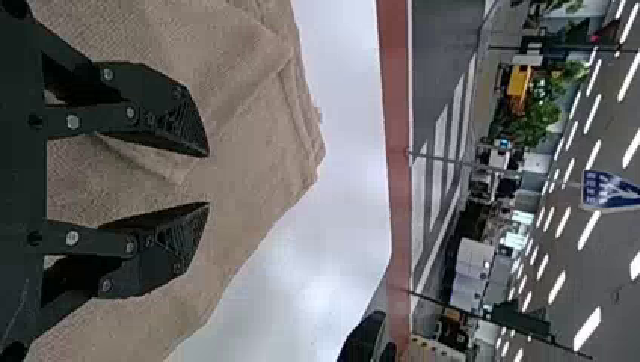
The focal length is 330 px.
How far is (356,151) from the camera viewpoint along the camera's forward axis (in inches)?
19.93

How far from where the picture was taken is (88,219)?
0.658 ft

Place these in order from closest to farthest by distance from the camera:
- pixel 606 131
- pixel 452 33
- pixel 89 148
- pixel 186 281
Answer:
pixel 89 148
pixel 186 281
pixel 452 33
pixel 606 131

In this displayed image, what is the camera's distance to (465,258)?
8036 millimetres

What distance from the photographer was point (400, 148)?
3399mm

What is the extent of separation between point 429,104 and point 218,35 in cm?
403.0

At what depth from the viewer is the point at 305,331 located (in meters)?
0.506

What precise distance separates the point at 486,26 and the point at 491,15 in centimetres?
36.5

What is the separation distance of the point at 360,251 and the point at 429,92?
3.619m

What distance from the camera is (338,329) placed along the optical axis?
24.62 inches

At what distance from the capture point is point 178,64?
224 millimetres

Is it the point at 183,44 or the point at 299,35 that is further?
the point at 299,35

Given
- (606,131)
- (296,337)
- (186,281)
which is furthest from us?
(606,131)

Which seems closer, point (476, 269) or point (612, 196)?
point (612, 196)

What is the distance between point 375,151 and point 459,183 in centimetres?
728.4

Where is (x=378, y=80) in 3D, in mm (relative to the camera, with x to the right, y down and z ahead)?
(90, -154, 509)

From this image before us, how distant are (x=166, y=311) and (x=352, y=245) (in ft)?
1.206

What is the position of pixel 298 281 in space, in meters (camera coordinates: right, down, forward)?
(-0.030, 0.140, 0.449)

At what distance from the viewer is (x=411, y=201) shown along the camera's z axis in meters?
4.249

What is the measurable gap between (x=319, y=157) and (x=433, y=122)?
4.250 metres

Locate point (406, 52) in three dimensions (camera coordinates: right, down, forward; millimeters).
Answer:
(781, -1153, 2940)

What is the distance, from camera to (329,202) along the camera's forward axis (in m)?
0.474
